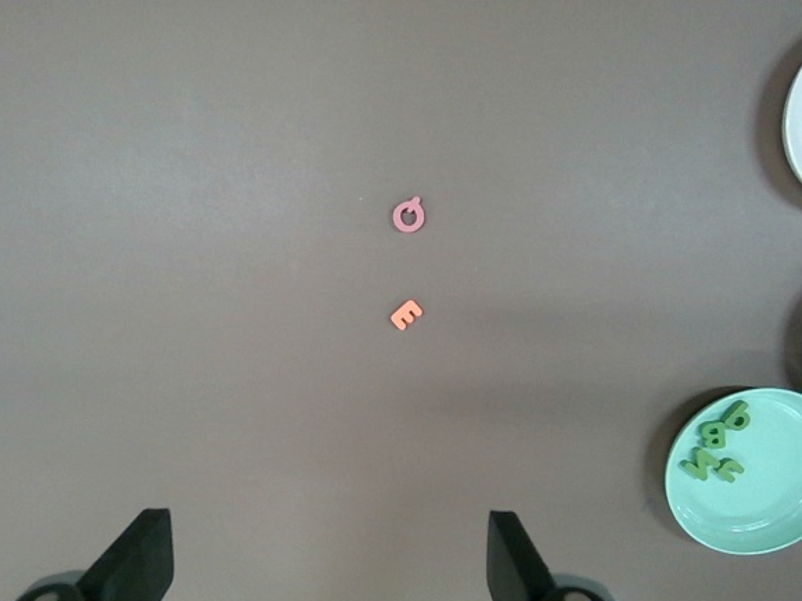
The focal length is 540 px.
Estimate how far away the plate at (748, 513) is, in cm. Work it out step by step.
Actual size ≈ 18.9 cm
Opposite edges: (733, 393), (733, 553)
Size in the image = 553 - 393 = 160 px
Distance from the camera = focal length × actual size / size in the image = 540 × 18.9 / 160 = 63.8 cm
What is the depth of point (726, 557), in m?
0.64
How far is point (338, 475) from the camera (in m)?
0.64
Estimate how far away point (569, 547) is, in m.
0.64
